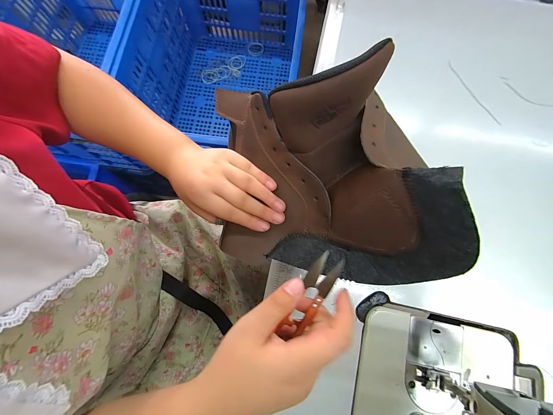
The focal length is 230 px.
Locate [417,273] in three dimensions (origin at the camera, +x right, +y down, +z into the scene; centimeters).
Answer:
(12.6, 5.9, 20.9)

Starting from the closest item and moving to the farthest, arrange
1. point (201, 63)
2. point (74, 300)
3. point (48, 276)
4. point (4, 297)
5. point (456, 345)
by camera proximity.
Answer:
1. point (4, 297)
2. point (48, 276)
3. point (74, 300)
4. point (456, 345)
5. point (201, 63)

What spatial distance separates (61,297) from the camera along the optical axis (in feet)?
0.648

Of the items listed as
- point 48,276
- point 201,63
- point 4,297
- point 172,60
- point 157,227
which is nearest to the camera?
point 4,297

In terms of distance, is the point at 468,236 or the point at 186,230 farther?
the point at 186,230

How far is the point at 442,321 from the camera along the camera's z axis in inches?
11.19

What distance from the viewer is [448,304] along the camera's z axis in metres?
0.293

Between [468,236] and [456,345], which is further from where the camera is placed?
[456,345]

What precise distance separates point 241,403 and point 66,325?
0.167 metres

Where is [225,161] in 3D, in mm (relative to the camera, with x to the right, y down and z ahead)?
(-57, -51, 258)

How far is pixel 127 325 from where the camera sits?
283 millimetres

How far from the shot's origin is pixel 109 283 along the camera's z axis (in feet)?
0.747

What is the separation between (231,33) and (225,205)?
2.828 ft

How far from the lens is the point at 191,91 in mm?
817

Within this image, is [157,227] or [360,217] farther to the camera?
[157,227]

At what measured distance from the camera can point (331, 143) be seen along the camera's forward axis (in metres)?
0.235

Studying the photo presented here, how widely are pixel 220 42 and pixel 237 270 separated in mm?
838

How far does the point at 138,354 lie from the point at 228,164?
12.28 inches

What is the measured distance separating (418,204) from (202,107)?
816mm

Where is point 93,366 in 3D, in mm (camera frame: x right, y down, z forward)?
(-180, 157, 230)

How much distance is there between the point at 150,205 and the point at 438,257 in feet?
1.496

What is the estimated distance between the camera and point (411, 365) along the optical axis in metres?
0.275

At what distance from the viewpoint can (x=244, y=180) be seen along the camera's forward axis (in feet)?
0.814
